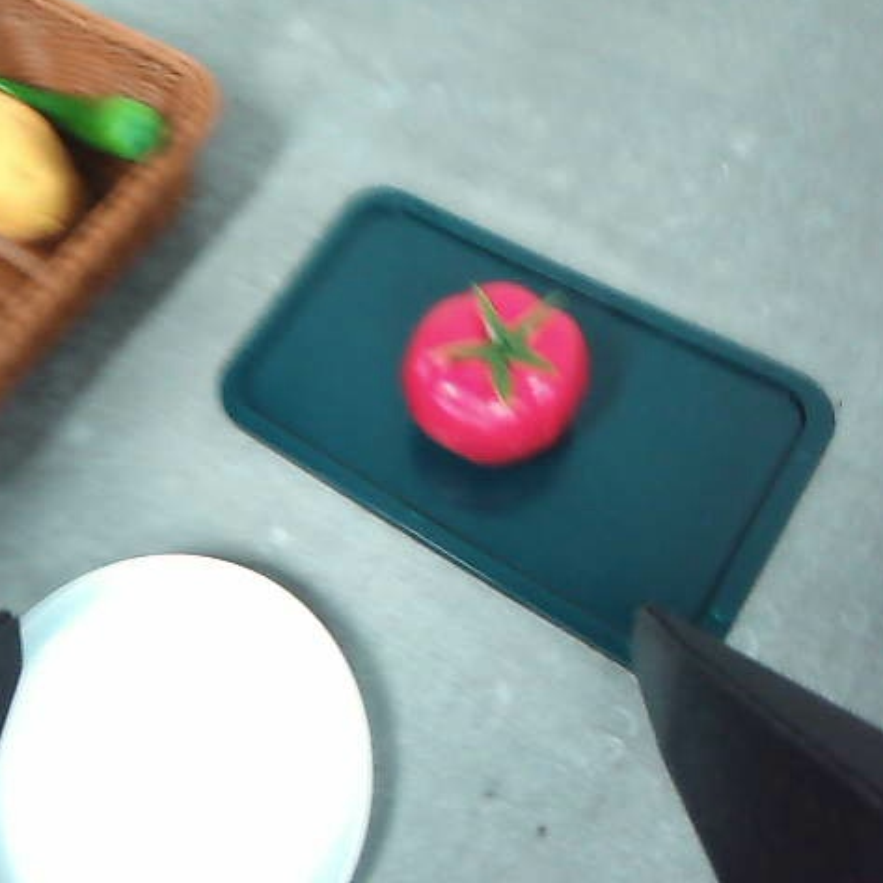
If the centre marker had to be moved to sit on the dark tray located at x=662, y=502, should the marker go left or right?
Right.

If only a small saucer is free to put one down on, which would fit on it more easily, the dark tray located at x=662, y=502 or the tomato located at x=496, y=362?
The tomato.

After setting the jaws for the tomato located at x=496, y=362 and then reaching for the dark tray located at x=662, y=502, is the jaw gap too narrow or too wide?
Too narrow.

